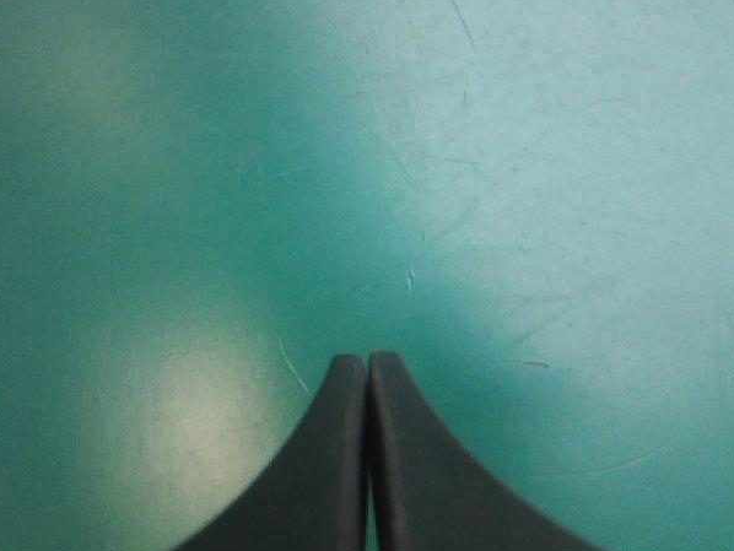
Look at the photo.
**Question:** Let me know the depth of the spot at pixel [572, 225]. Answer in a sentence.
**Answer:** The z-distance from the camera to the spot at pixel [572, 225] is 211 mm.

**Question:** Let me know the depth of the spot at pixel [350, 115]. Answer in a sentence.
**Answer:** The z-distance from the camera to the spot at pixel [350, 115] is 222 mm.

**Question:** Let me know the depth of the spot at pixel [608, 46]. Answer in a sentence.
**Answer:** The z-distance from the camera to the spot at pixel [608, 46] is 213 mm.

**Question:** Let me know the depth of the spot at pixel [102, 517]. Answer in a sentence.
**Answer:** The z-distance from the camera to the spot at pixel [102, 517] is 225 mm.

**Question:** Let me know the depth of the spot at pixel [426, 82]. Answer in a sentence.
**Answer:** The z-distance from the camera to the spot at pixel [426, 82] is 220 mm.

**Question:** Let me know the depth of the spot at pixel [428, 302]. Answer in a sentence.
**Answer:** The z-distance from the camera to the spot at pixel [428, 302] is 215 mm.

